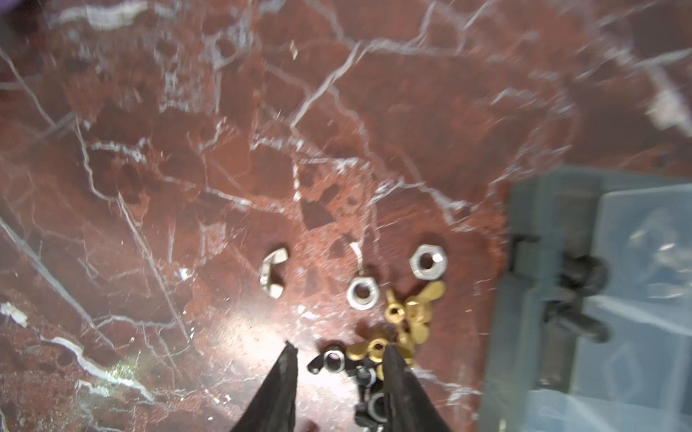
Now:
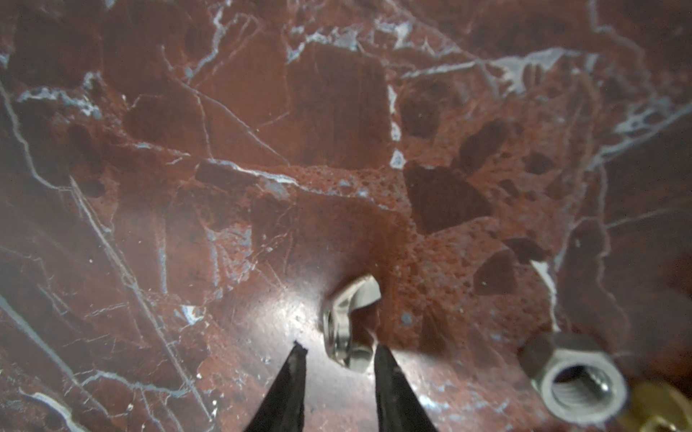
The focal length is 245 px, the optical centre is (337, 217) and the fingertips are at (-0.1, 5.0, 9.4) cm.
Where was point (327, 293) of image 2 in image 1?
[262, 258]
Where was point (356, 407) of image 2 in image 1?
[274, 322]
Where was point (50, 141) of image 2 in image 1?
[109, 171]
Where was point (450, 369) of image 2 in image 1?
[319, 296]
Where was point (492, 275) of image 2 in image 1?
[336, 249]
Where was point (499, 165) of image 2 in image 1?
[336, 201]
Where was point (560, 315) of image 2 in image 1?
[363, 267]
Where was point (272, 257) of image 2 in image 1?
[235, 240]
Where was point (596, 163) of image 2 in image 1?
[371, 203]
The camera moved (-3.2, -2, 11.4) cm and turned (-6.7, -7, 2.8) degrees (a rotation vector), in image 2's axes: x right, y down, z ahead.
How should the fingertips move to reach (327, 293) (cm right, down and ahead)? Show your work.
Same point in image 1: (262, 258)
Lens distortion: small
Without the rotation = (262, 258) rotated by (6.7, 7, -2.8) degrees = (296, 231)
Parallax in y = 231 - 293 = -62 px
Pixels from centre = 231 - 217 = 14 px
Depth = (focal length × move down - pixels from centre × move ahead) / parallax = (245 × (-2) - 14 × 11.4) / (-62) = (-490 - 159.6) / (-62) = -649.6 / (-62) = 10.5 cm
Right of the camera ≈ -0.4 cm
Down from the camera ≈ 3.0 cm
Offset = (right, down, depth) - fingertips = (-0.4, 3.0, 10.5) - (-0.1, 5.0, 9.4) = (-0.3, -2.0, 1.1) cm
Would closing now pinch that exact spot? no
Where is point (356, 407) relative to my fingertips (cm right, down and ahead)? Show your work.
Same point in image 1: (274, 322)
Lens distortion: small
Without the rotation = (274, 322) rotated by (6.7, 7, -2.8) degrees = (311, 290)
Parallax in y = 290 - 407 = -117 px
Pixels from centre = 290 - 217 = 73 px
Depth = (focal length × move down - pixels from centre × move ahead) / parallax = (245 × (-2) - 73 × 11.4) / (-117) = (-490 - 832.2) / (-117) = -1322.2 / (-117) = 11.3 cm
Right of the camera ≈ 0.9 cm
Down from the camera ≈ 8.2 cm
Offset = (right, down, depth) - fingertips = (0.9, 8.2, 11.3) - (-0.1, 5.0, 9.4) = (1.0, 3.2, 1.9) cm
Would closing now pinch that exact spot? no
